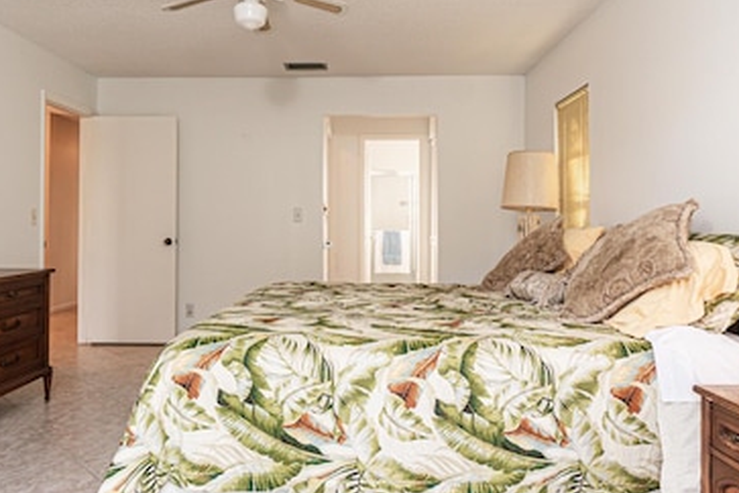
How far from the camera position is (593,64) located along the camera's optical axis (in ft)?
10.9

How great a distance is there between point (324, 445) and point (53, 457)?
1.60 m

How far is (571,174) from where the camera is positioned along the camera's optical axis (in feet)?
12.5

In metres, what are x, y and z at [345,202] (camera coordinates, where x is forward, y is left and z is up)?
(6.72, 0.33, 0.56)

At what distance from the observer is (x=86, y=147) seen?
4.57 meters

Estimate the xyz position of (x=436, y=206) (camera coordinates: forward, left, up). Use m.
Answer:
(4.76, -0.59, 0.36)

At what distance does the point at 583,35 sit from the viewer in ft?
11.4

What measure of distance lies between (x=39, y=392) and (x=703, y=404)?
3561 mm

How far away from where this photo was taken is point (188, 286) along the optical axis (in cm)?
475

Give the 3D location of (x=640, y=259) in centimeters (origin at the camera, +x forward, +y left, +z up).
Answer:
(185, -92, -5)

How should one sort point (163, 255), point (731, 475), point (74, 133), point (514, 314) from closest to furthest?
point (731, 475) → point (514, 314) → point (163, 255) → point (74, 133)

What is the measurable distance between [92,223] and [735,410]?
474cm

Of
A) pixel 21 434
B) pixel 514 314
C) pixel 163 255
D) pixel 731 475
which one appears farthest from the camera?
pixel 163 255

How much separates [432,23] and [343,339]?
258cm

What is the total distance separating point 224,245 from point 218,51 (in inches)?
66.1

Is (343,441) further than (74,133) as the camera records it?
No

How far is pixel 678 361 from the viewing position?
1.57 metres

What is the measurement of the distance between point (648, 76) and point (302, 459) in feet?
7.98

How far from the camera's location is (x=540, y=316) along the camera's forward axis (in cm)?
208

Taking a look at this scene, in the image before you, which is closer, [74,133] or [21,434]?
[21,434]

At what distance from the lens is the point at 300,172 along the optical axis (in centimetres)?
476

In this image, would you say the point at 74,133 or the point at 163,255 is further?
the point at 74,133

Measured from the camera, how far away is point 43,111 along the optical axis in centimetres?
389
